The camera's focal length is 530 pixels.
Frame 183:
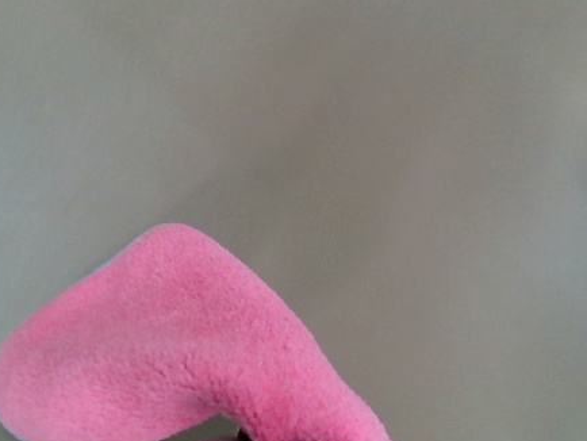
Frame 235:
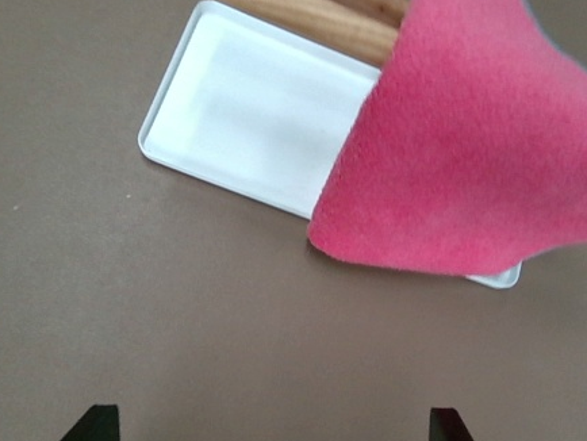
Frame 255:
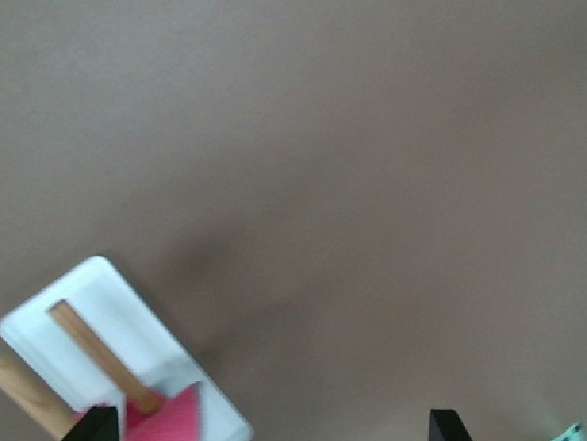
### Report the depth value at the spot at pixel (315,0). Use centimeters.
About 47.7 cm

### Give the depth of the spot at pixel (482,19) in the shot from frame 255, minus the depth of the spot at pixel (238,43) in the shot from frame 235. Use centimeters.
20.9 cm

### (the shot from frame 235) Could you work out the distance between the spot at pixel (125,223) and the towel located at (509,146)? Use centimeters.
About 19.9 cm

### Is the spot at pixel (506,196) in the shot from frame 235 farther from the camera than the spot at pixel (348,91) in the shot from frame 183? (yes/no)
No

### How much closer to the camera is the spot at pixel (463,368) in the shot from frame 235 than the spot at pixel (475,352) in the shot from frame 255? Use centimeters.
29.7 cm

